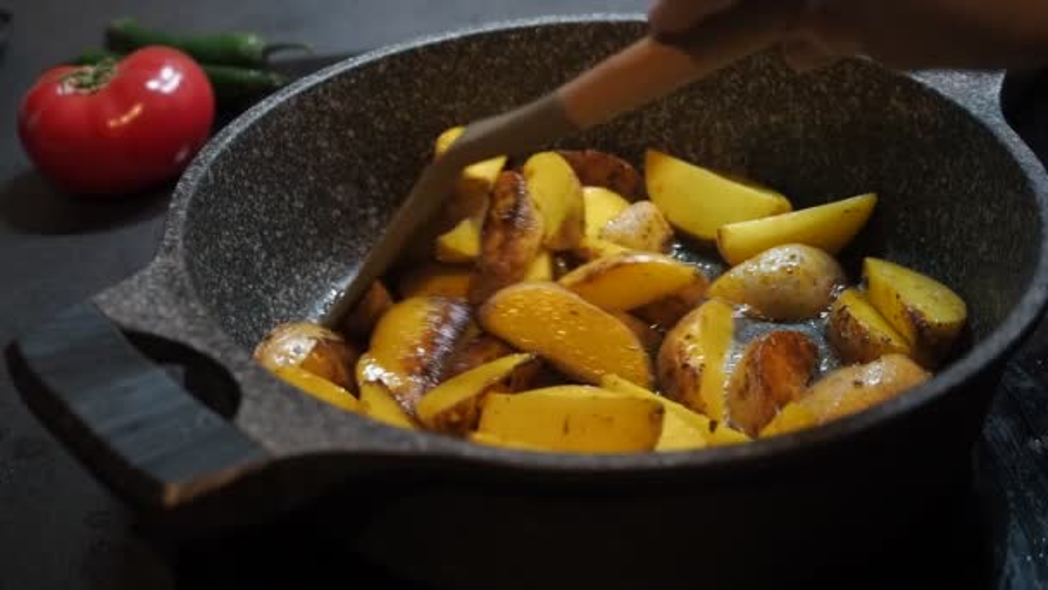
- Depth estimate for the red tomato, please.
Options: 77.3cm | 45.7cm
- 77.3cm
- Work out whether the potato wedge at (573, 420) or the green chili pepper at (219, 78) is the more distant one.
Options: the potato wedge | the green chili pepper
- the green chili pepper
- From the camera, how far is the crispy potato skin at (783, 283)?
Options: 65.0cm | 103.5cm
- 65.0cm
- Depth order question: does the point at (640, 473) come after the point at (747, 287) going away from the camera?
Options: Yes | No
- No
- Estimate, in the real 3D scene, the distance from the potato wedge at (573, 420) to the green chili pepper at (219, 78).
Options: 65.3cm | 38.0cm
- 38.0cm
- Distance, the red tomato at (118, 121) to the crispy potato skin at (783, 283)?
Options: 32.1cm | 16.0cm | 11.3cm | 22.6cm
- 32.1cm
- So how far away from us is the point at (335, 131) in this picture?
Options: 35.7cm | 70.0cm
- 70.0cm
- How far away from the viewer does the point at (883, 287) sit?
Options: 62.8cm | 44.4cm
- 62.8cm
